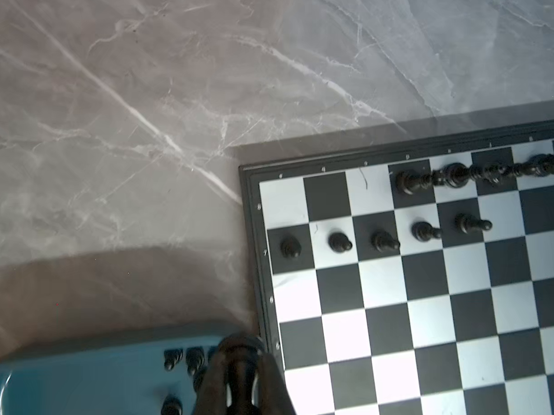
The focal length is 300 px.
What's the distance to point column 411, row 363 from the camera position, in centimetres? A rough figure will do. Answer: 26 cm
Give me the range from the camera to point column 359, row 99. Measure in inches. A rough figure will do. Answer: 11 in
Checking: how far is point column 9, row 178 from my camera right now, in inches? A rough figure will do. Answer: 9 in
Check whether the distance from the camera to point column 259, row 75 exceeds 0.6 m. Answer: No
